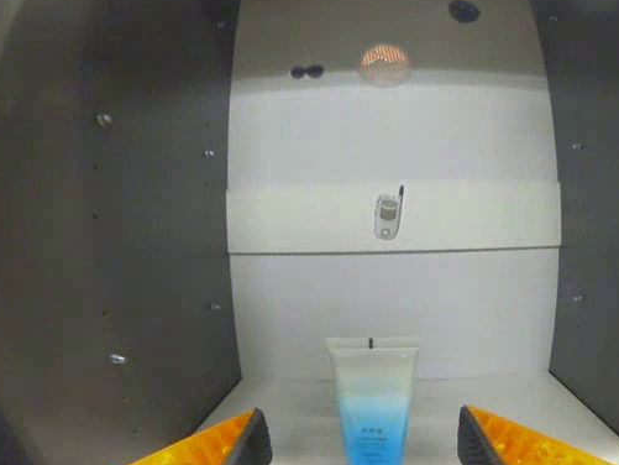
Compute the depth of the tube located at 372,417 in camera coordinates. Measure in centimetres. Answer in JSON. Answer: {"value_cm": 20.2}
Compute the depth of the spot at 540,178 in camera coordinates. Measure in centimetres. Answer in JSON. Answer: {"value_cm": 34.1}
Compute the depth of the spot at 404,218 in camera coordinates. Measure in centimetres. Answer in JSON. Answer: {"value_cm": 36.1}
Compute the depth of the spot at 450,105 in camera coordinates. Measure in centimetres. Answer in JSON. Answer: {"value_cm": 36.1}
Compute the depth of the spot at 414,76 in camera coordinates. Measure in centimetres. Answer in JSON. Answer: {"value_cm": 36.8}
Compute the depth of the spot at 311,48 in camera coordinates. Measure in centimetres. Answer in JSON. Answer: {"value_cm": 38.7}
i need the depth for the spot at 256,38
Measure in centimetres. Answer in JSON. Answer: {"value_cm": 39.7}
